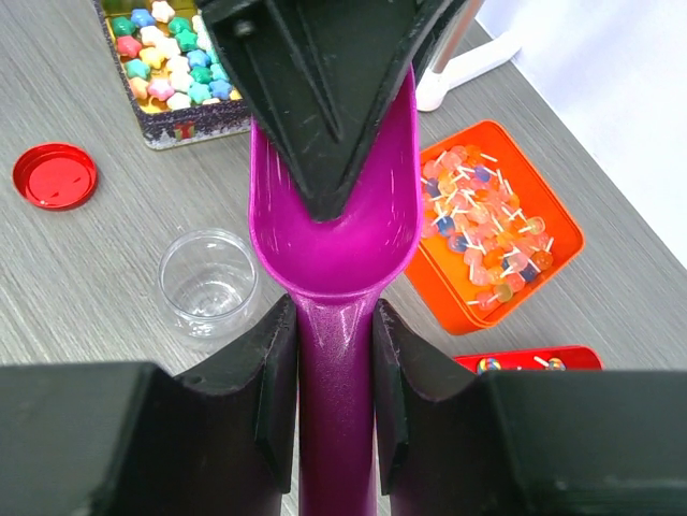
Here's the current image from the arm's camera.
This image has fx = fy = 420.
The scene depth at the empty purple scoop @ (333,237) is 16 cm.
The 3D distance between the orange tin @ (494,231) and the red lid @ (54,175) comes to 45 cm.
The direct distance between the empty purple scoop @ (333,237) and the point at (267,18) works out to 7 cm.
The point at (312,24) has a depth from the camera of 13 cm.
Looking through the camera, the red lid @ (54,175) is about 38 cm away.
